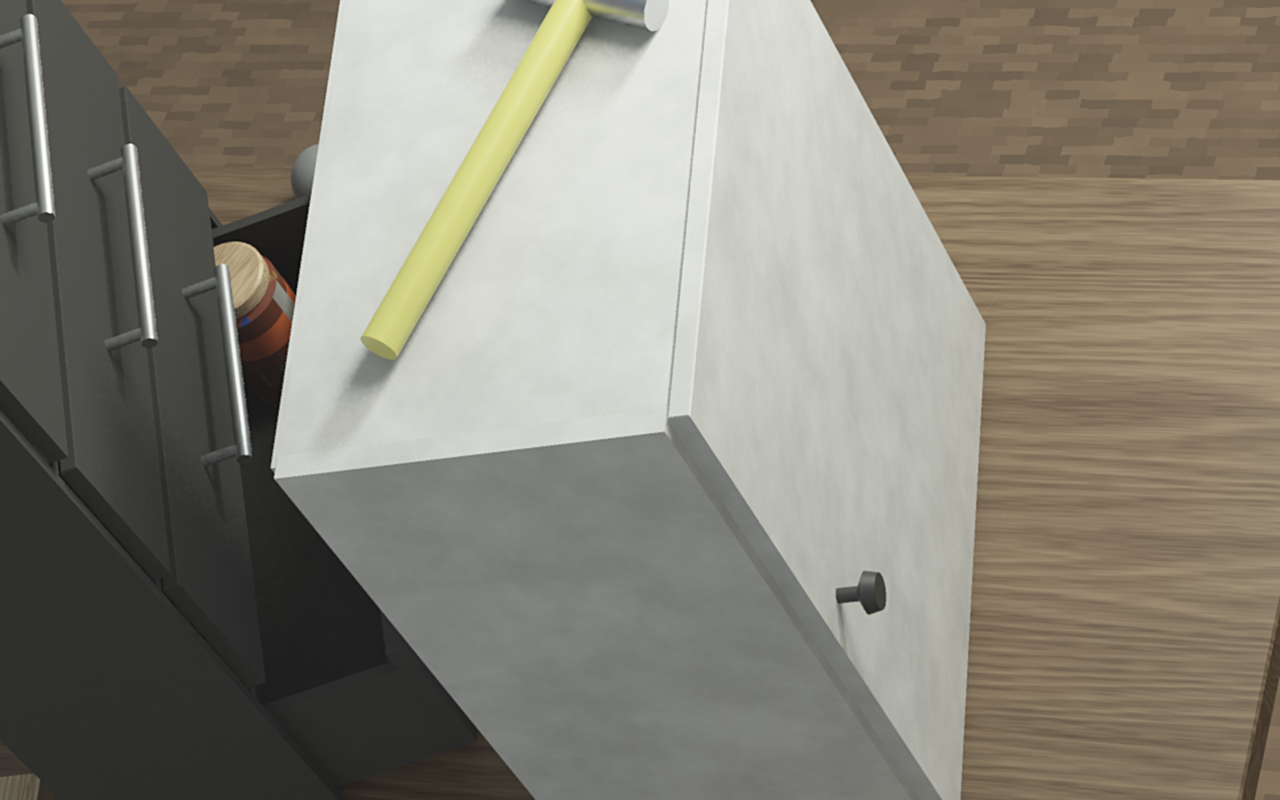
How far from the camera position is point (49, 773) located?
3.120 metres

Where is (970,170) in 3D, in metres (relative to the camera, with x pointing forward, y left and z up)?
(4.509, -0.328, 0.227)

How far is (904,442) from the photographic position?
3.012m

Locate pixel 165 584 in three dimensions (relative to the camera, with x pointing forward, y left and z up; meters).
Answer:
(2.988, 0.312, -0.121)

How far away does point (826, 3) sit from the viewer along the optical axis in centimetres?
468.9

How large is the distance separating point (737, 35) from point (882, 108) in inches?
71.74

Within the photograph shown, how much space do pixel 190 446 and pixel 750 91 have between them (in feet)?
1.766

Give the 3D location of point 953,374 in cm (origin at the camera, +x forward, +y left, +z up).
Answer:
(314.2, -21.7, 1.8)

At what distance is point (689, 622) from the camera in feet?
9.200

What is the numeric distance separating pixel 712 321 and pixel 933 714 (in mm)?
443

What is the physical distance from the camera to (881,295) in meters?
3.002

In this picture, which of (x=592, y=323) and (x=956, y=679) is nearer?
(x=592, y=323)

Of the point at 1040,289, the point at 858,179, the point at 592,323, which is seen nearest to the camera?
the point at 592,323

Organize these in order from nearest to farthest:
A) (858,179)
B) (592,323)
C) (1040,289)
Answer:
(592,323)
(858,179)
(1040,289)

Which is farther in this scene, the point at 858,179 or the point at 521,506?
the point at 858,179

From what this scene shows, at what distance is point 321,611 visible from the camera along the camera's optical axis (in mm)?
3300

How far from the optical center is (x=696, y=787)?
299.4 cm

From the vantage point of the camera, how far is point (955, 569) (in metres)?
3.091

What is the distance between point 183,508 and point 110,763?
0.200m

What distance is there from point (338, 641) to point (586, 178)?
65.2cm

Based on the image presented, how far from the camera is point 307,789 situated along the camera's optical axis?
125.41 inches

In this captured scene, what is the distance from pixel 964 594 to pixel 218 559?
1.667 feet
